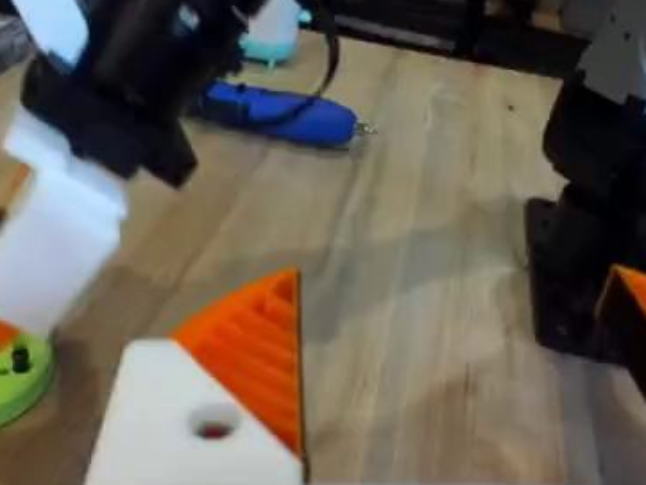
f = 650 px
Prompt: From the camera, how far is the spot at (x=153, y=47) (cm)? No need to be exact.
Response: Depth: 24 centimetres.

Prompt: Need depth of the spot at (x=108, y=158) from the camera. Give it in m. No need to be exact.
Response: It's 0.24 metres away.

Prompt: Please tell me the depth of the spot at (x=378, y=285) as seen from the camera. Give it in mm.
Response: 472 millimetres or so.

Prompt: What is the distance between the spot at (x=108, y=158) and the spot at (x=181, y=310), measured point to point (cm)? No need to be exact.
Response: 20 centimetres

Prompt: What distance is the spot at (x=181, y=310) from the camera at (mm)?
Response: 421 millimetres from the camera.

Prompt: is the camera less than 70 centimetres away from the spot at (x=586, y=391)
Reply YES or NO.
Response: YES.

